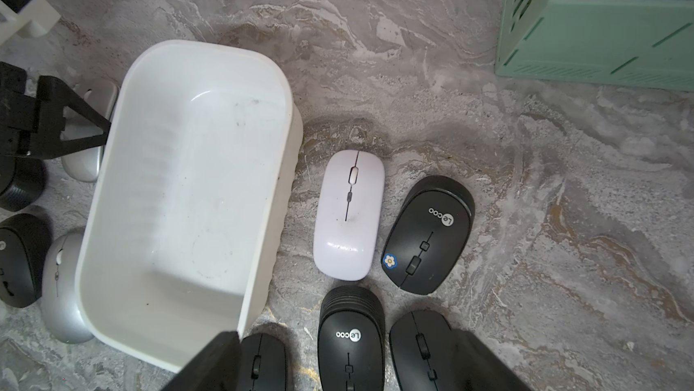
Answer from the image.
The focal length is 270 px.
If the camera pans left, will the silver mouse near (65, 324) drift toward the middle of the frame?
Yes.
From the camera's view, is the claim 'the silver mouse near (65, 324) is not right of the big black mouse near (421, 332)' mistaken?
No.
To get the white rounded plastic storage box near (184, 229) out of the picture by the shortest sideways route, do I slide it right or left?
Left.
